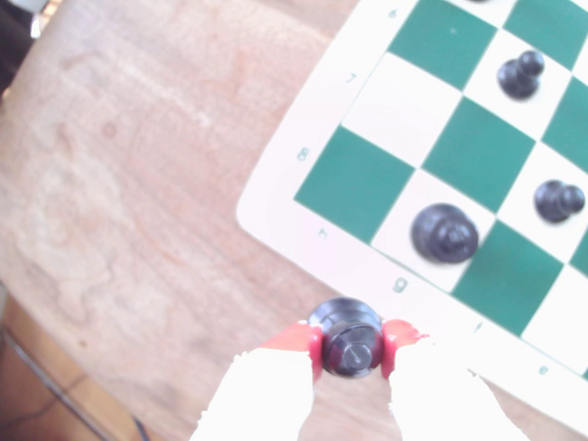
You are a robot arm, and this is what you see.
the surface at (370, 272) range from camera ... 19.7 centimeters
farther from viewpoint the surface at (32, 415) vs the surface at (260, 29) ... the surface at (32, 415)
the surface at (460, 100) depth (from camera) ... 18.6 centimeters
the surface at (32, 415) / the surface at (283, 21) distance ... 124.2 centimeters
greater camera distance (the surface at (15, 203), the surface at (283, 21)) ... the surface at (15, 203)
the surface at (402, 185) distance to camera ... 19.3 centimeters
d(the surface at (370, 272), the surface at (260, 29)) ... 11.3 centimeters
